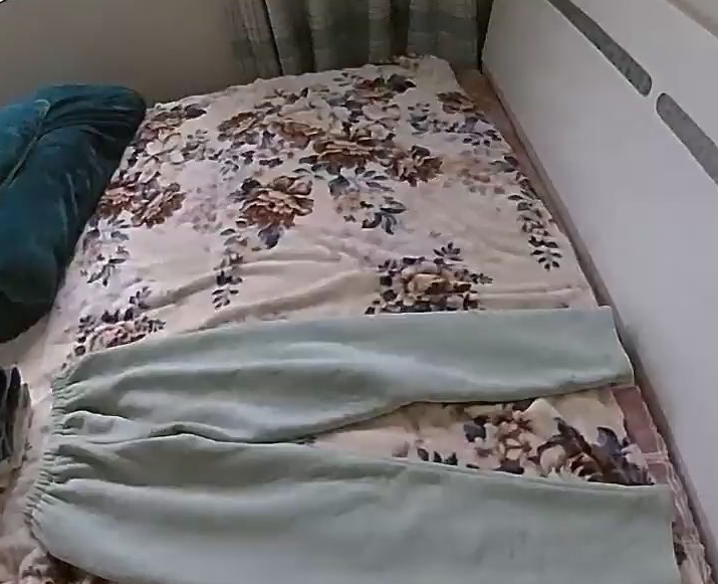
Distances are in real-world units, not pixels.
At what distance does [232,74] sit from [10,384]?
1301 millimetres

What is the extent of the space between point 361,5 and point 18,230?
1134 millimetres

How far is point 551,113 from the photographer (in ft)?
4.04

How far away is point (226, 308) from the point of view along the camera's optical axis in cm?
102.7

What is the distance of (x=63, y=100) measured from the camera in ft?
4.74

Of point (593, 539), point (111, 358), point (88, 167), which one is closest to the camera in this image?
point (593, 539)

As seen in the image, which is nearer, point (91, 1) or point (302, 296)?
point (302, 296)

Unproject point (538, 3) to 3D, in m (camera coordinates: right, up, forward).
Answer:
(0.378, 0.696, 1.282)

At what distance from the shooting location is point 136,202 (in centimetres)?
136.6

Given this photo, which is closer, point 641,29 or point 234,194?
point 641,29

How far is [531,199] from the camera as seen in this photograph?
117.0 cm

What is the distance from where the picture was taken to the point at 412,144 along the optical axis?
1348 millimetres

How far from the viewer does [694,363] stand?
0.73 metres

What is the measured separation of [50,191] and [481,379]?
1027mm

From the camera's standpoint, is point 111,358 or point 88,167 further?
point 88,167

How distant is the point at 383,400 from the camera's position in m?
0.85

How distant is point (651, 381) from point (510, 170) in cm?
57.9

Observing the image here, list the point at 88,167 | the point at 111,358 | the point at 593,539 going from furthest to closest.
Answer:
1. the point at 88,167
2. the point at 111,358
3. the point at 593,539

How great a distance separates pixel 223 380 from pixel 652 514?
25.30 inches

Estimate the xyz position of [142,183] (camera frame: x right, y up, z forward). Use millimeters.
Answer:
(-526, 280, 1412)

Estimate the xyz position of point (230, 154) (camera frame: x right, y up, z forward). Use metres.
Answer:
(-0.310, 0.335, 1.423)

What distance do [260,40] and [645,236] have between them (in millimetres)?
1330

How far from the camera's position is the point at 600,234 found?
1.02 m
